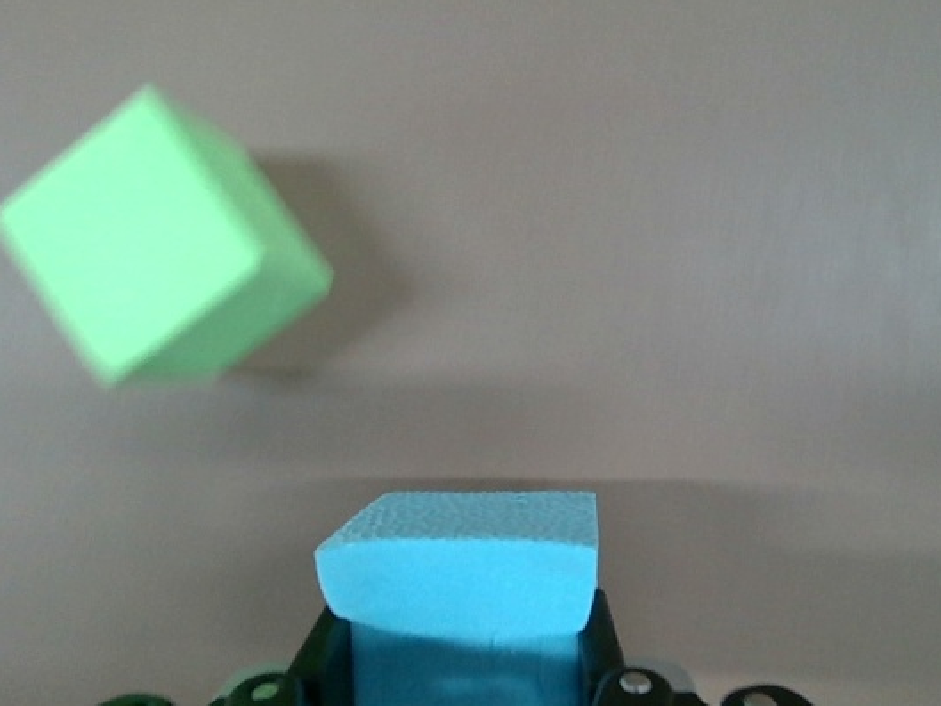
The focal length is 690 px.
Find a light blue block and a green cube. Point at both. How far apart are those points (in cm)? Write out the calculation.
Light blue block: pixel (458, 587), depth ≈ 13.2 cm
Green cube: pixel (162, 239), depth ≈ 18.9 cm
Offset in the image plane ≈ 11.6 cm
Depth offset = 18.9 − 13.2 = 5.7 cm
Total distance = √(offset in the image plane² + depth offset²) = √(11.6² + 5.7²) = 12.9 cm
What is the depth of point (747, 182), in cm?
22.8
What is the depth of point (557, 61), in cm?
23.3
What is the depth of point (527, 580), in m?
0.13
